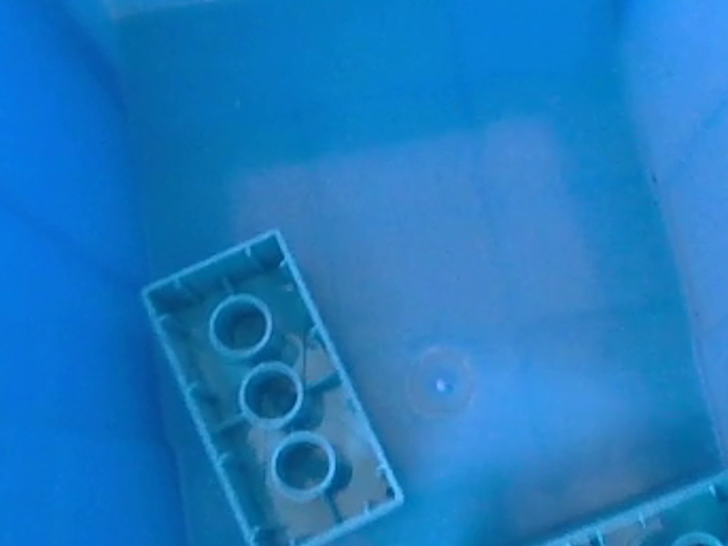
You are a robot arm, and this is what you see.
Weighing the surface at [187, 226] against the surface at [217, 309] for camera distance, the nearer is the surface at [217, 309].
A straight line from the surface at [213, 294] to the surface at [187, 226] would be 2.9 centimetres long.
The z-distance from the camera to the surface at [213, 406] is 18.0 centimetres.
The estimated depth of the surface at [213, 294] from the camera is 18.7 centimetres.
